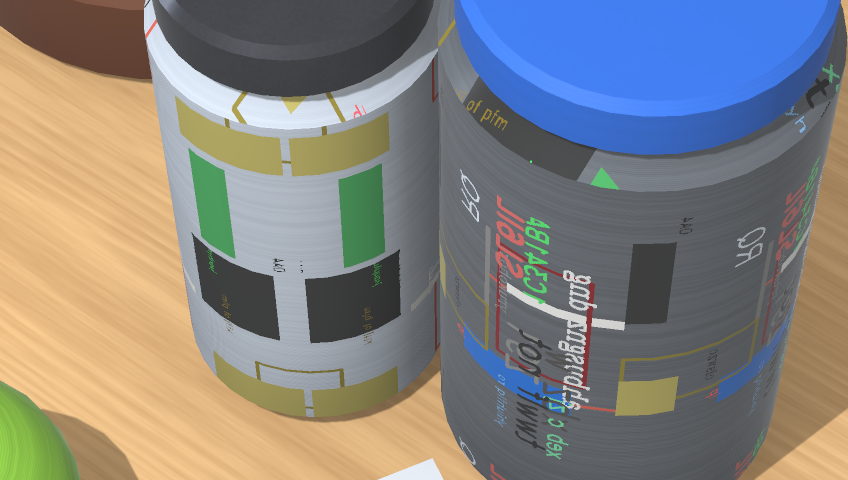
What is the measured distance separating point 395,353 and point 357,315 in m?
0.024

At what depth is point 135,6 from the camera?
1.958 ft

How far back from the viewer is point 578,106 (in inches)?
16.80

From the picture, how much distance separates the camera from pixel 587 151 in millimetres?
438

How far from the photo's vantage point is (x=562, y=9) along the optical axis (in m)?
0.436

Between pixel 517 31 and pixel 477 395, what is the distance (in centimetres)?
11.5

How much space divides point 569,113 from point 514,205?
0.032 m

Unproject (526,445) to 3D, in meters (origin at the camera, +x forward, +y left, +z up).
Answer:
(0.523, -0.022, -0.044)

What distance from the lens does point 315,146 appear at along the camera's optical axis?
1.558ft

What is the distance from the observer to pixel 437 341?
56.5 cm

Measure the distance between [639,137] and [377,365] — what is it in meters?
0.135

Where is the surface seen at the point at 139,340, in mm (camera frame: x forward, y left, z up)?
(578, 68, -24)

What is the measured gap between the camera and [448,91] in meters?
0.456

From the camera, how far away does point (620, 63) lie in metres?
0.429

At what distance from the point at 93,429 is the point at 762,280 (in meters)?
0.172

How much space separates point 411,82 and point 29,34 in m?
0.177

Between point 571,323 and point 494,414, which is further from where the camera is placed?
point 494,414

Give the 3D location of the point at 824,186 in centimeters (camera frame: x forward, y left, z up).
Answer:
(60.2, -9.9, 1.3)

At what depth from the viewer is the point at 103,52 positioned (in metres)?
0.613

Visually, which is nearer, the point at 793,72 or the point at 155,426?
the point at 793,72

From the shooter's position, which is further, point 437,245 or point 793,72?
point 437,245

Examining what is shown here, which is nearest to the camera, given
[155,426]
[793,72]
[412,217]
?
[793,72]

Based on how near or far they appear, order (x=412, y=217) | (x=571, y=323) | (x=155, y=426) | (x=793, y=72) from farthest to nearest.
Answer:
(x=155, y=426) > (x=412, y=217) > (x=571, y=323) > (x=793, y=72)
